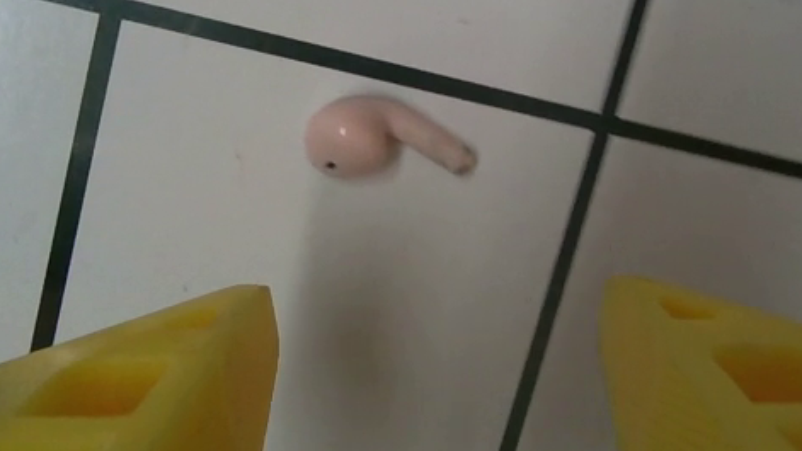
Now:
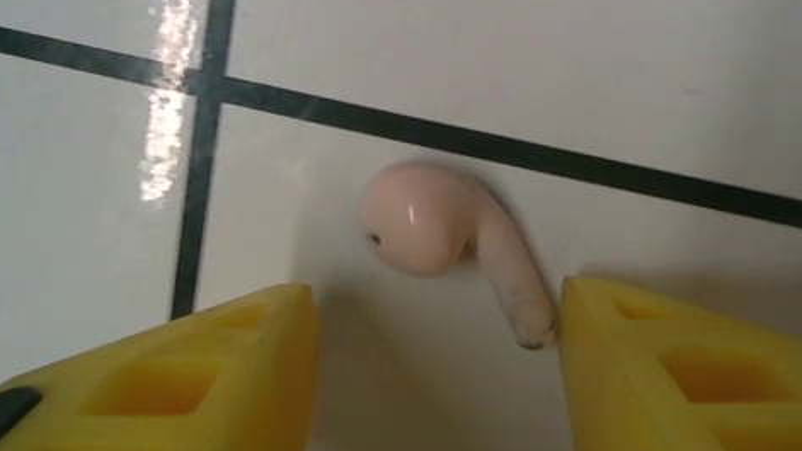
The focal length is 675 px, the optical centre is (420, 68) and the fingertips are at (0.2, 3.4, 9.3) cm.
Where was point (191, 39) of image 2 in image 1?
out of view
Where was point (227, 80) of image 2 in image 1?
[128, 2]
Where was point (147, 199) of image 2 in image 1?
[47, 99]
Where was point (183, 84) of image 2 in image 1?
[87, 3]
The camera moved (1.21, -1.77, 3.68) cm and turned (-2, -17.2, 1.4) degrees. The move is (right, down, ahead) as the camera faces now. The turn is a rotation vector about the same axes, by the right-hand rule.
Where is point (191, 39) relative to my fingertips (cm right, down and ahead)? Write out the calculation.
Match in image 1: out of view, so can't triangulate
Depth by eye ≈ 9.6 cm
Right of the camera = (x - centre x) · depth / focal length = (191 - 420) · 9.6 / 675 = -3.3 cm
Down from the camera = (y - centre y) · depth / focal length = (39 - 68) · 9.6 / 675 = -0.4 cm
From the fingertips = (right, down, depth) - fingertips = (-3.3, -0.4, 9.6) - (0.2, 3.4, 9.3) = (-3.5, -3.8, 0.3) cm
Would closing now pinch that exact spot? no
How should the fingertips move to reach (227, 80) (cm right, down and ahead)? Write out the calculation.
Match in image 1: (128, 2)
Lens distortion: small
With the camera's turn undone = (128, 2) rotated by (2, 17.2, -1.4) degrees = (344, -12)
Parallax in x = 344 - 227 = 117 px
Pixels from centre = 344 - 420 = -76 px
Depth = (focal length · move right - pixels from centre · move ahead) / parallax = (675 · 1.21 - (-76) · 3.68) / 117 = (816.75 - (-279.68)) / 117 = 1096.43 / 117 = 9.4 cm
Right of the camera = (x - centre x) · depth / focal length = (227 - 420) · 9.4 / 675 = -2.7 cm
Down from the camera = (y - centre y) · depth / focal length = (80 - 68) · 9.4 / 675 = 0.2 cm
From the fingertips = (right, down, depth) - fingertips = (-2.7, 0.2, 9.4) - (0.2, 3.4, 9.3) = (-2.9, -3.2, 0.1) cm
Would closing now pinch that exact spot? no
